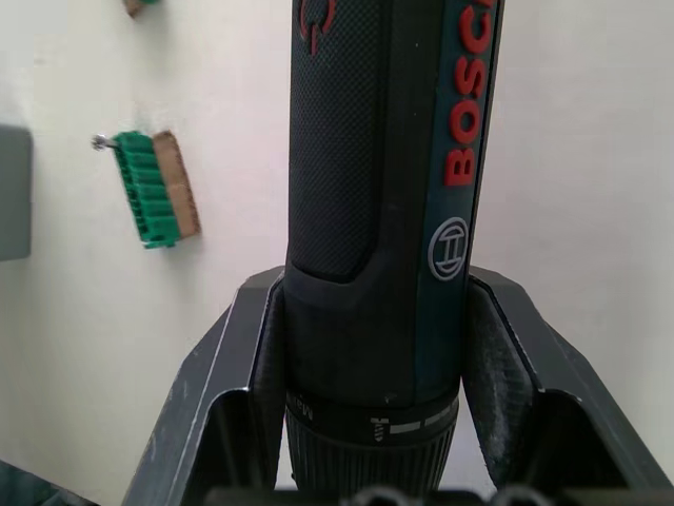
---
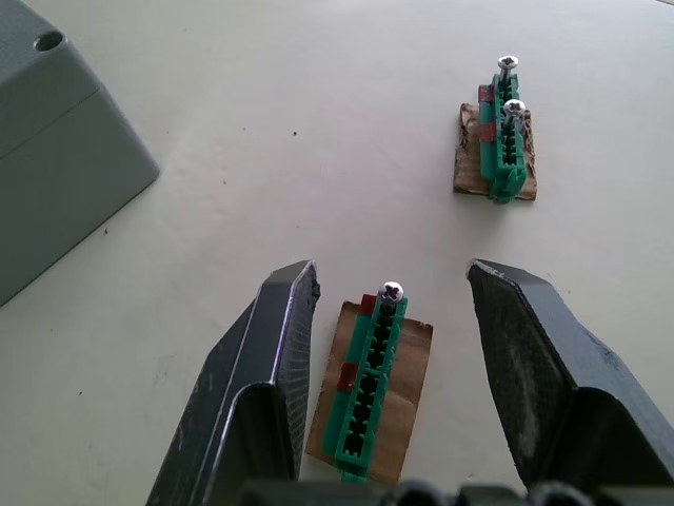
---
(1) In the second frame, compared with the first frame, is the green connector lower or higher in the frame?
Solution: lower
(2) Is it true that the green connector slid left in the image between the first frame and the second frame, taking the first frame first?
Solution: no
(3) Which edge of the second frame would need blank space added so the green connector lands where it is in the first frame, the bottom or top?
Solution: bottom
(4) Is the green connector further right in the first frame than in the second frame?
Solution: no
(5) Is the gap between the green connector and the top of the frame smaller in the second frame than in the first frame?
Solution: no
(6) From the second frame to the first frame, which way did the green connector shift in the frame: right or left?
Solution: left
